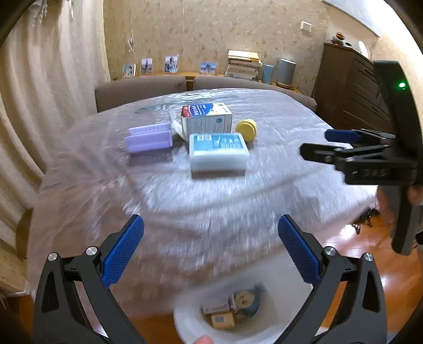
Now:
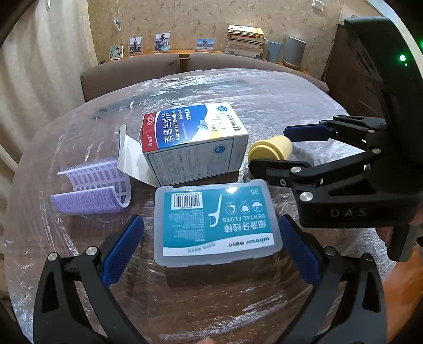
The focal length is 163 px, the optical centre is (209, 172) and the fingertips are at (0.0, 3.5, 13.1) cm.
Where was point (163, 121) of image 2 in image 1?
[193, 108]
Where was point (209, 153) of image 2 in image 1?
[214, 121]
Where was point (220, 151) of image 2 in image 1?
[219, 121]
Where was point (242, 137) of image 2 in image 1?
[229, 115]
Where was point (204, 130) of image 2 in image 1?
[212, 111]
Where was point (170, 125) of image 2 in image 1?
[196, 109]
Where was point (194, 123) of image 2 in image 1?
[207, 109]
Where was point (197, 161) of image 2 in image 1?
[208, 126]
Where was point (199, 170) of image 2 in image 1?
[210, 131]
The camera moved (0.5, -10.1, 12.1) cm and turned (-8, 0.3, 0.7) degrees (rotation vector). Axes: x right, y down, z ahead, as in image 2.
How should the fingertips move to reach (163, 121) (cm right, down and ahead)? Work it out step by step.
In image 1: (193, 108)
Lens distortion: too large to triangulate
Depth ≈ 11.9 cm
Right of the camera ≈ -3.6 cm
Down from the camera ≈ -4.0 cm
Offset = (right, down, depth) - fingertips = (-3.6, -4.0, 11.9) - (0.0, 3.5, 13.1) = (-3.6, -7.5, -1.2) cm
If I closed now, would that point be between the fingertips? no
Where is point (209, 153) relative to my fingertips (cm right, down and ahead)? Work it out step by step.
In image 1: (214, 121)
Lens distortion: small
Without the rotation = (214, 121) rotated by (8, -0.3, -0.7) degrees = (213, 95)
Shift in y = 95 - 153 = -58 px
Pixels from centre = 95 - 172 = -77 px
Depth = (focal length * move down - pixels from centre * move ahead) / shift = (163 * (-10.1) - (-77) * 12.1) / (-58) = (-1646.3 - (-931.7)) / (-58) = -714.6 / (-58) = 12.3 cm
Right of the camera = (x - centre x) * depth / focal length = (209 - 209) * 12.3 / 163 = 0.0 cm
Down from the camera = (y - centre y) * depth / focal length = (153 - 172) * 12.3 / 163 = -1.4 cm
Offset = (right, down, depth) - fingertips = (0.0, -1.4, 12.3) - (0.0, 3.5, 13.1) = (0.0, -4.9, -0.8) cm
If I closed now, would that point be between the fingertips? no
